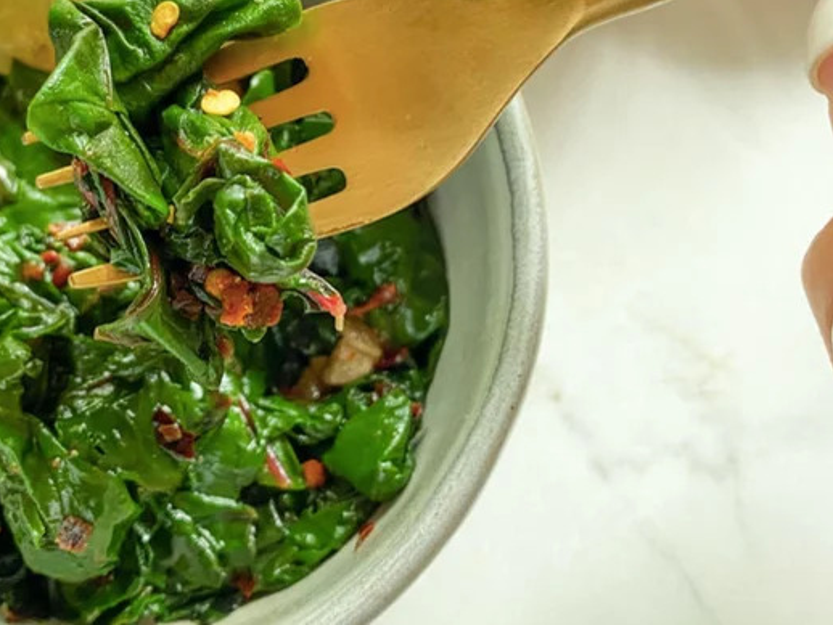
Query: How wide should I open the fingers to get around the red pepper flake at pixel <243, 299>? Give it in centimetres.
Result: 0.6 centimetres
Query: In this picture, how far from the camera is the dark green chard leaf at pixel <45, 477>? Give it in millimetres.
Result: 272 millimetres
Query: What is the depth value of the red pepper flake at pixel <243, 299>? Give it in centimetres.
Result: 24.1 centimetres
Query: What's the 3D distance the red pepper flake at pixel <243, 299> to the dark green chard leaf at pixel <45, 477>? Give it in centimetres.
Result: 5.1 centimetres
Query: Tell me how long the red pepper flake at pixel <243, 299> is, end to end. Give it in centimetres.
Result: 1.1 centimetres
